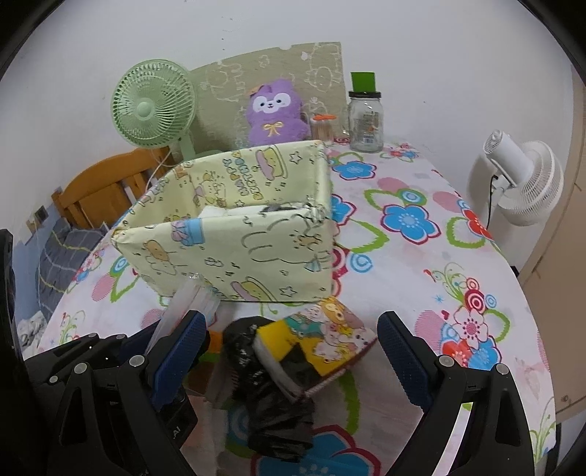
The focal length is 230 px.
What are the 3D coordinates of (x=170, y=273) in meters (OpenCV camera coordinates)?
(-0.109, 0.020, 0.183)

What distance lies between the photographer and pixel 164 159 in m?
0.60

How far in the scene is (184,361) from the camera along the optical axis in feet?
0.27

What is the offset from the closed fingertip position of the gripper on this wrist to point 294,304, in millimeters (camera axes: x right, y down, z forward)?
(2, 12, 73)

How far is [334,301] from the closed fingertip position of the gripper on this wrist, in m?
0.05

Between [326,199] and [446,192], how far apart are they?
0.29m

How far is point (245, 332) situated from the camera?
149mm

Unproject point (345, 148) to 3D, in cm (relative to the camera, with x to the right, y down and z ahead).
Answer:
(12.9, -24.5, 48.8)

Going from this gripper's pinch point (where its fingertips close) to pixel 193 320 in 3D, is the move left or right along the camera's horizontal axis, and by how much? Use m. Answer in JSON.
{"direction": "left", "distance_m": 0.048}

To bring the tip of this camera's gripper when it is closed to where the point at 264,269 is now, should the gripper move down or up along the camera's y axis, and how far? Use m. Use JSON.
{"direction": "up", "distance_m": 0.023}

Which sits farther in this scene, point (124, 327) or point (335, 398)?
point (124, 327)

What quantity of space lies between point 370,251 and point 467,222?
6.48 inches

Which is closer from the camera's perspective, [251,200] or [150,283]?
[150,283]

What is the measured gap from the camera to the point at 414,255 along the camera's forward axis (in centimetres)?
21.9

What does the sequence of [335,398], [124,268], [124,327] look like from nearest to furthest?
[335,398]
[124,327]
[124,268]

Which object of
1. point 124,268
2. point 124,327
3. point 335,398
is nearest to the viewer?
point 335,398

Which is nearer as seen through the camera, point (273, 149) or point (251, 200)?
point (273, 149)

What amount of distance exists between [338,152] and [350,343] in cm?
44.7

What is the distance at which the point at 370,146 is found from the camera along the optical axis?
1.429 ft

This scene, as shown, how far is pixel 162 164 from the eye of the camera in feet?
1.97

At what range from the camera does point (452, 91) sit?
0.39 metres

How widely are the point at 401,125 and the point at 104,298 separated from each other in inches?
30.20

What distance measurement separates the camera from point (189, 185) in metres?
0.28

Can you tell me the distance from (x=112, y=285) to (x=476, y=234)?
522 mm

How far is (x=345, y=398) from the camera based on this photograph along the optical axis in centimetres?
13.3

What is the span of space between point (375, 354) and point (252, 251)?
0.399ft

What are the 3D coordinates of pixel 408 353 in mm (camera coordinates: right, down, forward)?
(49, 43, 78)
